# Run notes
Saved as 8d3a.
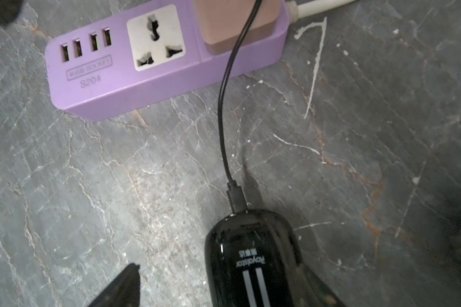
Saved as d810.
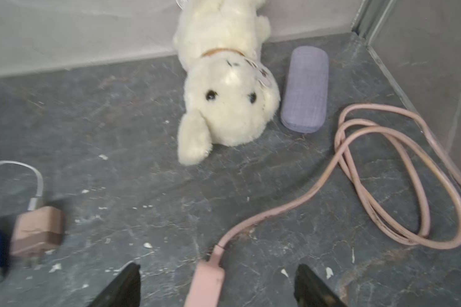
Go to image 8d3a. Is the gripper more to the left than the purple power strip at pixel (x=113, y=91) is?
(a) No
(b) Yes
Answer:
a
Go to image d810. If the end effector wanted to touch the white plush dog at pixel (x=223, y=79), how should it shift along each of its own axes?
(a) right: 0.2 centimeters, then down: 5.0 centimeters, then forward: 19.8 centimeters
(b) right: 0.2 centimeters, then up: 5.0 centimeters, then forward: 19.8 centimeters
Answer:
b
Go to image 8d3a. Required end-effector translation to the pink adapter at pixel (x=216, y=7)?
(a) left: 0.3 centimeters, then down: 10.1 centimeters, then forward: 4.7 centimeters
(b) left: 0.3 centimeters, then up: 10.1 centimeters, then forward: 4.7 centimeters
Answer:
b
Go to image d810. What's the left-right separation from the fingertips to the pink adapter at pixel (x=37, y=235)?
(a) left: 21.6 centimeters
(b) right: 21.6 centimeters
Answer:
a
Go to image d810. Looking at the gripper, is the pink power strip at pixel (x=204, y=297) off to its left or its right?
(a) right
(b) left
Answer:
b
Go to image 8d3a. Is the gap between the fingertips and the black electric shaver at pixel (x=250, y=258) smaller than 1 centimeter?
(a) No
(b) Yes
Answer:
a
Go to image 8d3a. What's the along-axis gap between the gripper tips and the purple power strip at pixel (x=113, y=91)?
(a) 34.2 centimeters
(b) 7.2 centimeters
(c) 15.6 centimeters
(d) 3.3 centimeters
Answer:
b
